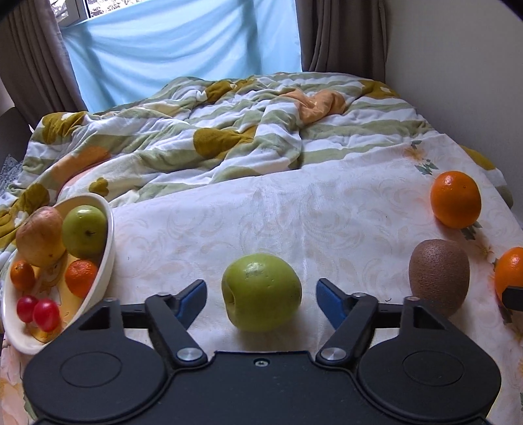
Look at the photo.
What gripper opening do I need for the green apple seen at (x=260, y=286) (inches)? Tell me briefly.
Close to 1.9 inches.
Tell me how far into the scene the brown kiwi sits, measured from the camera. Give it in inches. Tell me briefly.
5.3 inches, roughly.
Calculate the distance from the brown kiwi seen at (x=438, y=266) to the green apple seen at (x=260, y=286). Give it in inches. Tell me briefly.
Just about 4.8 inches.
depth from camera for the green apple seen at (x=260, y=286)
Give it in inches. Tell me briefly.
Estimated at 5.4 inches.
